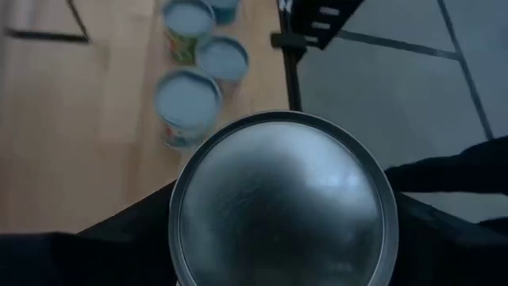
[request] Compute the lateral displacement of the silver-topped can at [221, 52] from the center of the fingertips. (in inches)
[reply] 2.1 inches left
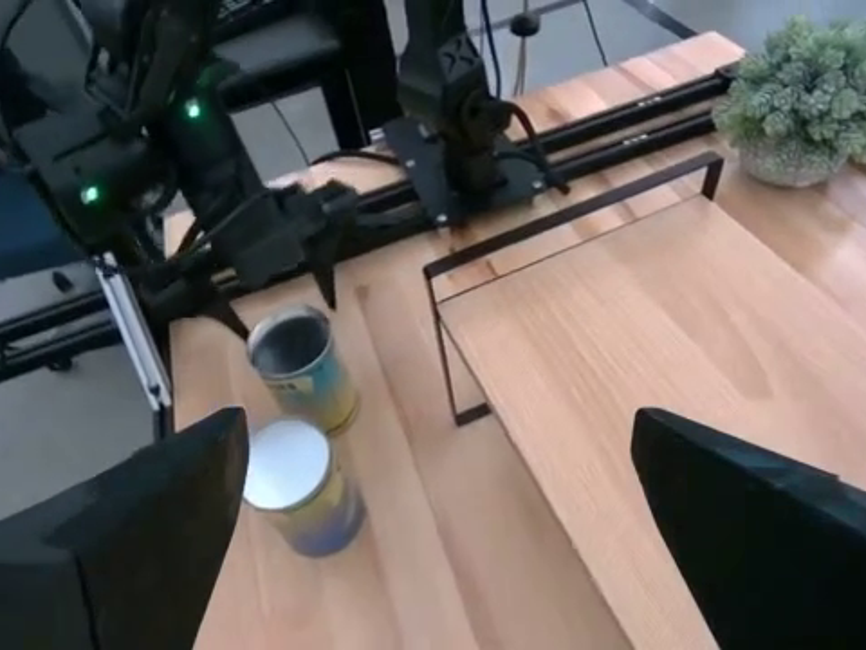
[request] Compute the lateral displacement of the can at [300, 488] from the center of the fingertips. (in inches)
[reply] 2.7 inches left
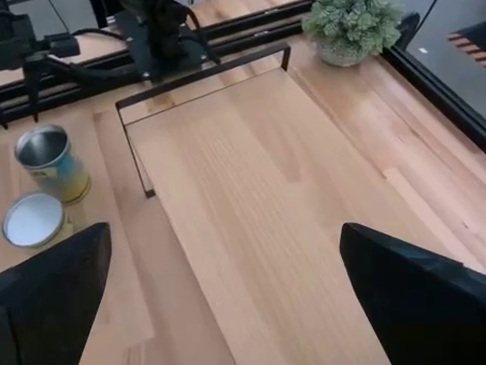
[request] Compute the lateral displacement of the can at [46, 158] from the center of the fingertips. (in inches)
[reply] 7.9 inches left
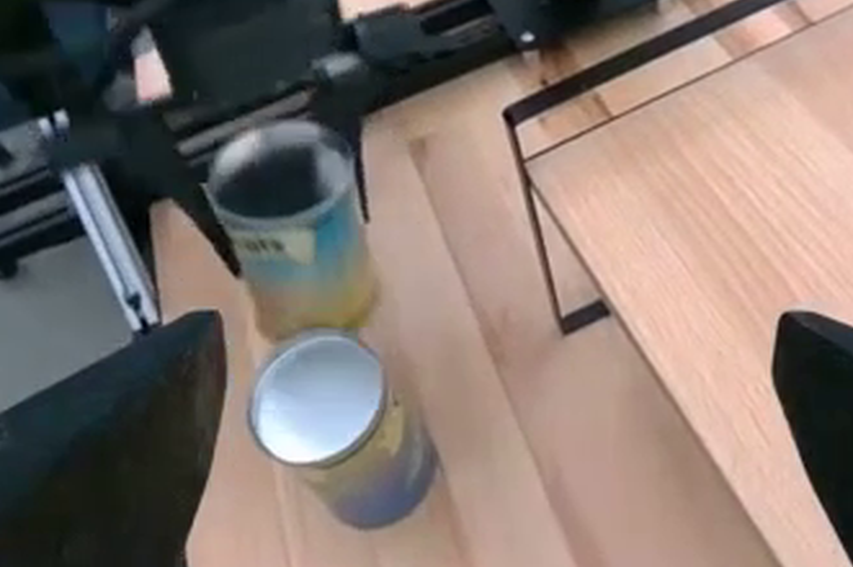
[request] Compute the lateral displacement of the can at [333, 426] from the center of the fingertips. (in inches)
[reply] 2.2 inches left
